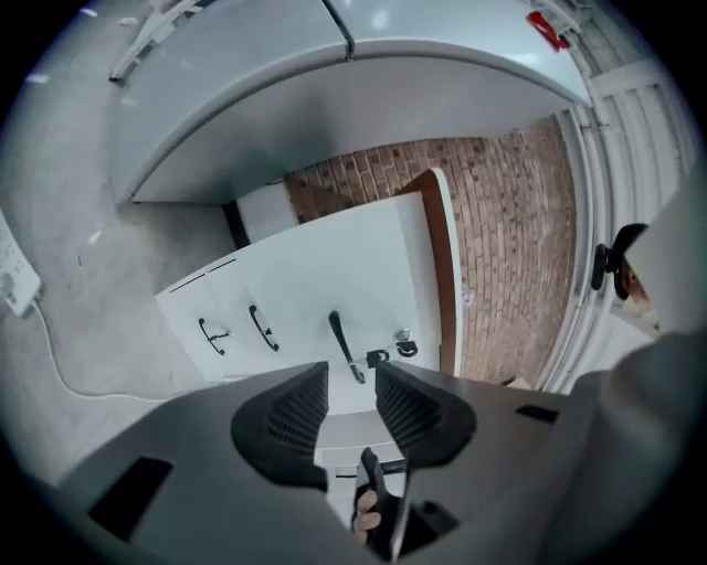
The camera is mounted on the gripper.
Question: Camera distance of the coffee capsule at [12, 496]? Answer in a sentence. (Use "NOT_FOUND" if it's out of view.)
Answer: NOT_FOUND

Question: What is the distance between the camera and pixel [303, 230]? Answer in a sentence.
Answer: Pixel [303, 230] appears at a camera distance of 0.261 m.

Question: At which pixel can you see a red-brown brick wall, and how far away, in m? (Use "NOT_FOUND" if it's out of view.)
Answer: [508, 244], 0.799 m

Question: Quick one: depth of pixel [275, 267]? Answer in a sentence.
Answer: The camera's distance to pixel [275, 267] comes out to 0.280 m.

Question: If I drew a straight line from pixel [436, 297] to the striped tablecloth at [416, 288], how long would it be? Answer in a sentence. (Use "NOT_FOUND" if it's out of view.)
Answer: NOT_FOUND

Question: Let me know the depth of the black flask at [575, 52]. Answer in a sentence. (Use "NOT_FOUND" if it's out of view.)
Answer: NOT_FOUND

